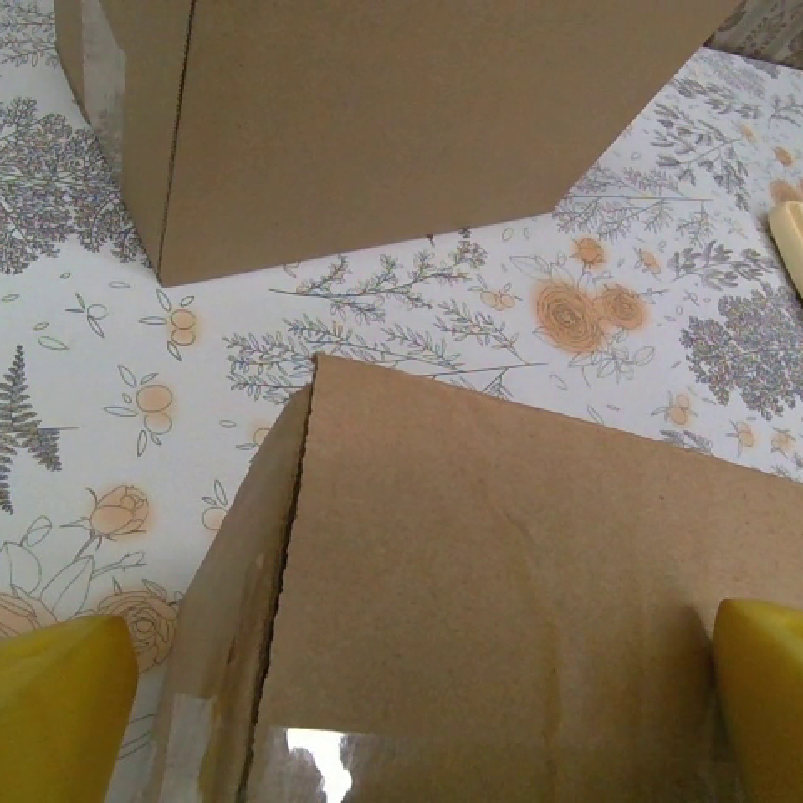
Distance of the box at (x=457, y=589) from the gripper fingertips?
Close to 2 cm.
